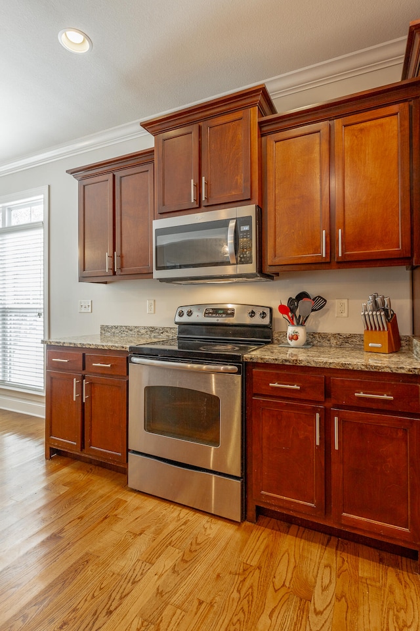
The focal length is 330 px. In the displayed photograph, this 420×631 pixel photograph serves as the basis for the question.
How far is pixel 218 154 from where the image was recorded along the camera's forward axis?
2.15 m

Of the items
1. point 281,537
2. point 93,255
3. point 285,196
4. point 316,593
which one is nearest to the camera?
point 316,593

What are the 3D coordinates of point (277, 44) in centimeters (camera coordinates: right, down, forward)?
(42, -167, 206)

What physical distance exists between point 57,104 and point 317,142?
2108mm

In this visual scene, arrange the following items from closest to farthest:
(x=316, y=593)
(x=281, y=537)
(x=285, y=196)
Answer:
(x=316, y=593), (x=281, y=537), (x=285, y=196)

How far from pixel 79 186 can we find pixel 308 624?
10.3 ft

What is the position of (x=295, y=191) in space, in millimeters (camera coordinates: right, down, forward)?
(511, -738, 1990)

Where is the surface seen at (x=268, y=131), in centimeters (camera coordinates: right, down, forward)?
(36, -113, 205)

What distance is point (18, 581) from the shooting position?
4.67ft

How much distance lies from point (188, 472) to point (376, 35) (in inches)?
111

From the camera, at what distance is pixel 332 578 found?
1442 mm

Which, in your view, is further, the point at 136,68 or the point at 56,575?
the point at 136,68

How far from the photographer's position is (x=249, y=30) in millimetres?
1958

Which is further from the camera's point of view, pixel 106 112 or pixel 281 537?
pixel 106 112

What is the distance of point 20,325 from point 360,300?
3.55 m

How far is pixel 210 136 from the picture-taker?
217 centimetres

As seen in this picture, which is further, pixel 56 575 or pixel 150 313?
pixel 150 313

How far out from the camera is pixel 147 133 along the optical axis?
9.71 feet

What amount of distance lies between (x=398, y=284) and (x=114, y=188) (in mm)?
2173

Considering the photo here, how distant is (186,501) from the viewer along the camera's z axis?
1953 millimetres

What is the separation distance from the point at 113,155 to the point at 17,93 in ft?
2.78

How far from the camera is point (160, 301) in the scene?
2.85 metres

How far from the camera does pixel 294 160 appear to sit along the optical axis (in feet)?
6.52
